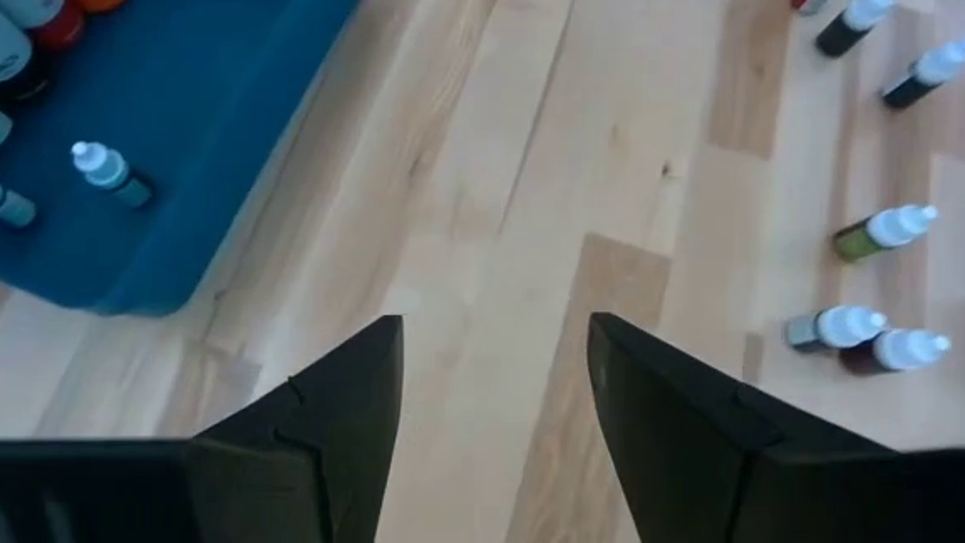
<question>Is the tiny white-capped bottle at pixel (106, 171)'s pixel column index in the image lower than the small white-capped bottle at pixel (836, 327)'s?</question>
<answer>Yes</answer>
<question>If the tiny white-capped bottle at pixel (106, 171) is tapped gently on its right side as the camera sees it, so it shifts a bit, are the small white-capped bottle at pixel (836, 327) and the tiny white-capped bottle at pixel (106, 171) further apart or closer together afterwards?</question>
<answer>Further apart</answer>
